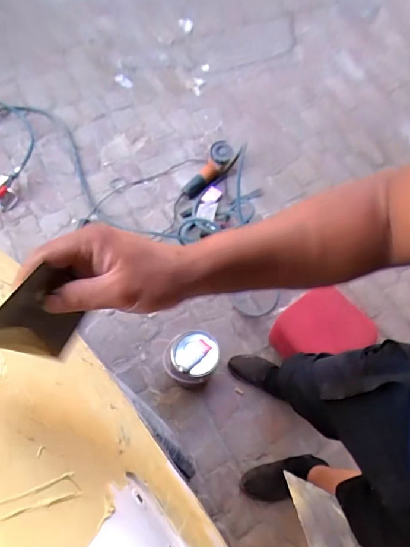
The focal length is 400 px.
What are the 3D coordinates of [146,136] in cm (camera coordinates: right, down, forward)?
(-27.0, -62.6, 184.6)

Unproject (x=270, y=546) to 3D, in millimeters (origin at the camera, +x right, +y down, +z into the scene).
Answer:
(201, 832, 1172)

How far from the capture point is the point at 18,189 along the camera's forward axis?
1.653 metres

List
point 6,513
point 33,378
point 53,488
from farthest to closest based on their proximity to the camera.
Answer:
point 33,378, point 53,488, point 6,513

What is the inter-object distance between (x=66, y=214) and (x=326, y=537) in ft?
4.683

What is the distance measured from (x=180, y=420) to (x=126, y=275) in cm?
108.0

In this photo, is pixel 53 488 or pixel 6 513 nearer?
pixel 6 513

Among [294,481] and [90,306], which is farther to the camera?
[294,481]

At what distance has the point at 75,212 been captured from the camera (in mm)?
1560

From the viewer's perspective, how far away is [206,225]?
156.4cm

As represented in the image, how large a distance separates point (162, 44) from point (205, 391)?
1.685 m

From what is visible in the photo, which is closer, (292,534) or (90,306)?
(90,306)

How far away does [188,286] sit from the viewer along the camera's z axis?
13.98 inches

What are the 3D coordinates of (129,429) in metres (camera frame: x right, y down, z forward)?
(-0.104, 0.217, 0.538)

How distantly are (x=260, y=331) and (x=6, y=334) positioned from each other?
1.158 metres

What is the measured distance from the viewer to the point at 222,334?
53.76 inches

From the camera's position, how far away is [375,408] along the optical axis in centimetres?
56.5

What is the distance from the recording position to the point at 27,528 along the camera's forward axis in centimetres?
28.2

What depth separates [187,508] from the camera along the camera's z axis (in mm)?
537

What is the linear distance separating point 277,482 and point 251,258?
1.098 meters

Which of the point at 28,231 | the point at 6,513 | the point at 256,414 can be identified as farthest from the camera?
the point at 28,231

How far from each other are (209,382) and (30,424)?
101.8 cm

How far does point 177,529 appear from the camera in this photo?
1.507 ft
